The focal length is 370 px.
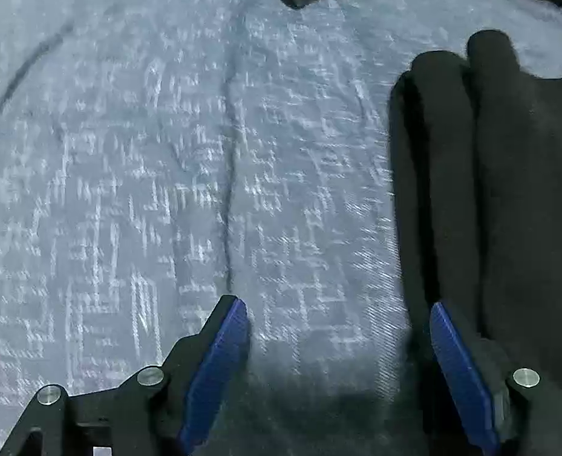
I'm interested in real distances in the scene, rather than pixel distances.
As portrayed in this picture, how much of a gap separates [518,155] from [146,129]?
183 mm

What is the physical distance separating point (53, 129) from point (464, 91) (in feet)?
0.725

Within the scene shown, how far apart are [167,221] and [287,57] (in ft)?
0.526

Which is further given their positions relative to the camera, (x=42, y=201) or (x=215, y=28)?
(x=215, y=28)

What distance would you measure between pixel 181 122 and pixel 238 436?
0.156m

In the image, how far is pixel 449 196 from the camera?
14.7 centimetres

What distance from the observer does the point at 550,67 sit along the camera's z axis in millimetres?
403

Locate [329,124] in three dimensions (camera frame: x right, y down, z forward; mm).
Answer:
(29, -63, 220)

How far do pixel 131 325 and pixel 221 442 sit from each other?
0.056m

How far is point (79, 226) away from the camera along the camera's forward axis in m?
0.150

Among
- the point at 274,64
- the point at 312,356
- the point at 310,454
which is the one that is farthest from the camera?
the point at 274,64

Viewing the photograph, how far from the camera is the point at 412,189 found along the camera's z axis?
19.0 cm

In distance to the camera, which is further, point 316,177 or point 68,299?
point 316,177

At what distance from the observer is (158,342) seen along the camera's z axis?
134mm

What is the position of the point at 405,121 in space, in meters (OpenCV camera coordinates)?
(0.075, -0.066, 0.213)

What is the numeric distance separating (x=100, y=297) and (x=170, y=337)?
0.110ft

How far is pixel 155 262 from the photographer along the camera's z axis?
0.495 ft

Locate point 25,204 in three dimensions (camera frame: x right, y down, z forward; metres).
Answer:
(-0.124, -0.009, 0.148)

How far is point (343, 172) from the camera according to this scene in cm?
20.1

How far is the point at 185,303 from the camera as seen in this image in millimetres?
144

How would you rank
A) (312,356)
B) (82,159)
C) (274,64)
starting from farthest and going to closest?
(274,64)
(82,159)
(312,356)

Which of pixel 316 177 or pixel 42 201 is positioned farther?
pixel 316 177

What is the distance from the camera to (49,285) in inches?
5.26
